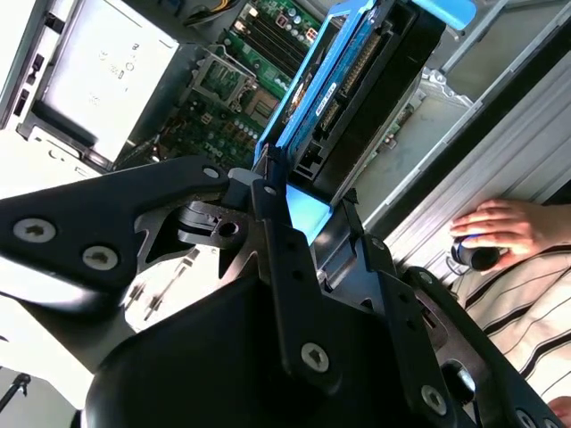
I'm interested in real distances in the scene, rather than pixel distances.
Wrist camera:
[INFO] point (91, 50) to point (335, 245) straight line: 11 inches.
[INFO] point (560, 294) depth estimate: 26 inches.
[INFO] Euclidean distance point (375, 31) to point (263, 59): 13 inches.
